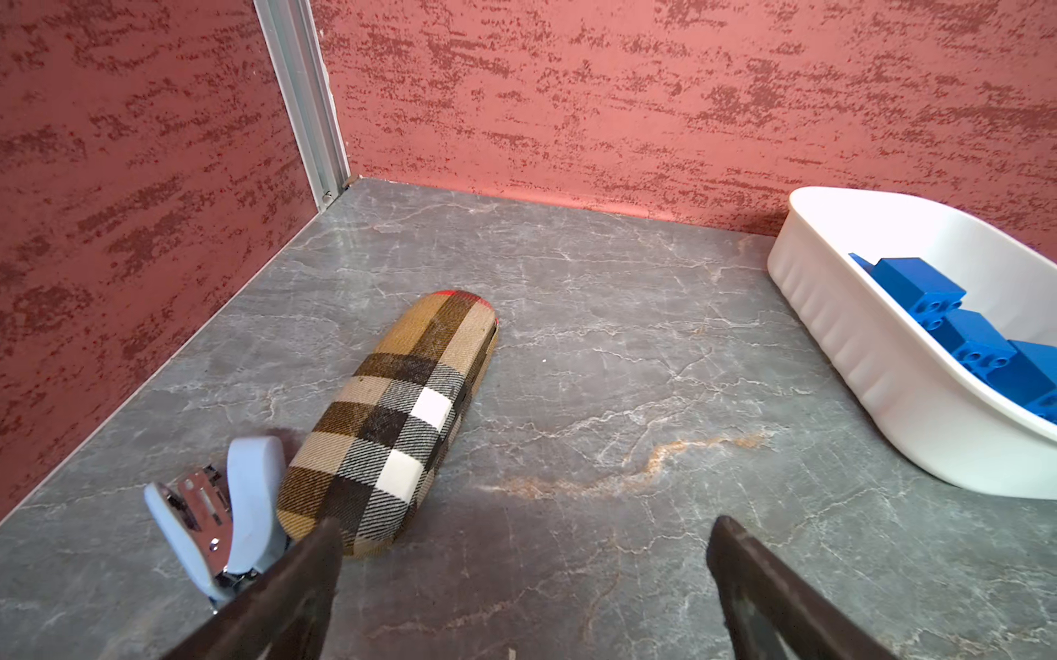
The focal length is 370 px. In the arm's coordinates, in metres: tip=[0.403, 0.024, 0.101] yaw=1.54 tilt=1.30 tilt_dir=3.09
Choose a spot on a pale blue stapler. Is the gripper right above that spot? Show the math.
Pale blue stapler: at (255, 485)
Going straight down, the gripper lands at: (506, 631)
Gap right in the picture ≈ -0.110 m
Gap up in the picture ≈ 0.042 m
Picture right, in the arm's axes = (cos(yaw), sin(yaw)) = (cos(1.54), sin(1.54)) = (0.031, 1.000)
Picture up, in the arm's axes = (-sin(yaw), cos(yaw)) = (-1.000, 0.031)
Move = gap right * picture right + gap up * picture up = -0.110 * (0.031, 1.000) + 0.042 * (-1.000, 0.031) = (-0.045, -0.109) m
New position = tip + move = (0.403, 0.024) + (-0.045, -0.109) = (0.358, -0.085) m
Length of the move = sqrt((-0.045)^2 + (-0.109)^2) = 0.118 m
Lined up (within 0.02 m)? 0.118 >= 0.02, so no
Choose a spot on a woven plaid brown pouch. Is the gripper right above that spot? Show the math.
Woven plaid brown pouch: at (394, 422)
Going straight down, the gripper lands at: (506, 631)
Gap right in the picture ≈ -0.055 m
Gap up in the picture ≈ 0.066 m
Picture right, in the arm's axes = (cos(yaw), sin(yaw)) = (cos(1.54), sin(1.54)) = (0.031, 1.000)
Picture up, in the arm's axes = (-sin(yaw), cos(yaw)) = (-1.000, 0.031)
Move = gap right * picture right + gap up * picture up = -0.055 * (0.031, 1.000) + 0.066 * (-1.000, 0.031) = (-0.068, -0.053) m
New position = tip + move = (0.403, 0.024) + (-0.068, -0.053) = (0.335, -0.029) m
Length of the move = sqrt((-0.068)^2 + (-0.053)^2) = 0.086 m
Lined up (within 0.02 m)? 0.086 >= 0.02, so no
